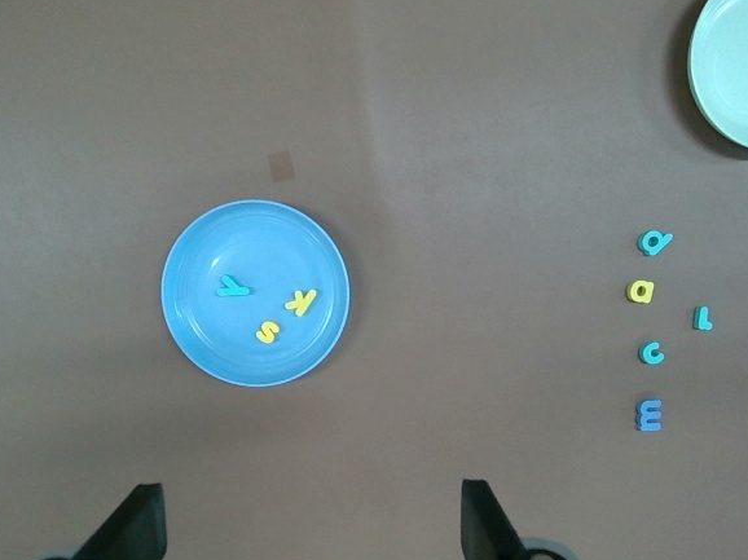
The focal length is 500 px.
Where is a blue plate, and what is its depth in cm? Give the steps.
Location: (241, 260)
Opposite edges: (162, 293), (348, 293)
Size in the image = 348 - 162 = 186 px
Real size ≈ 19.7 cm
Distance from the camera = focal length · real size / size in the image = 500 · 19.7 / 186 = 53.0 cm
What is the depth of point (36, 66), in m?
0.52
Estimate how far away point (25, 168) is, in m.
0.53
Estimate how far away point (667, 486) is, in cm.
58.3
